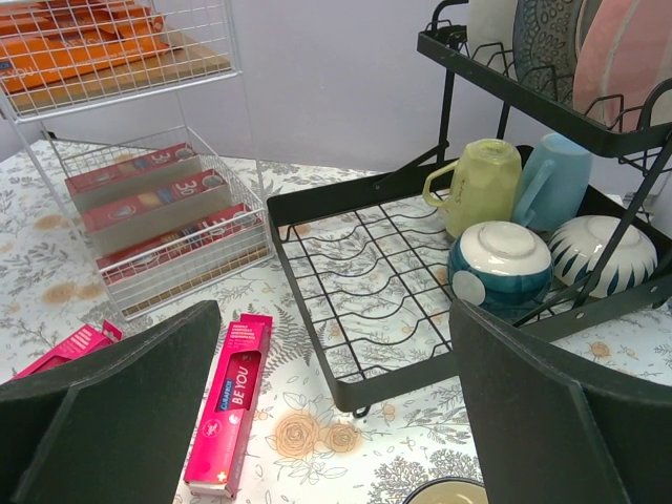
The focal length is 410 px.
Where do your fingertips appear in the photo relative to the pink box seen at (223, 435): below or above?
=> In the photo, the fingertips are above the pink box seen at (223, 435).
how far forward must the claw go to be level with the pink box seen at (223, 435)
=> It's 2.4 cm.
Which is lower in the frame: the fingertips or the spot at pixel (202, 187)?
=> In the frame, the fingertips appear lower than the spot at pixel (202, 187).
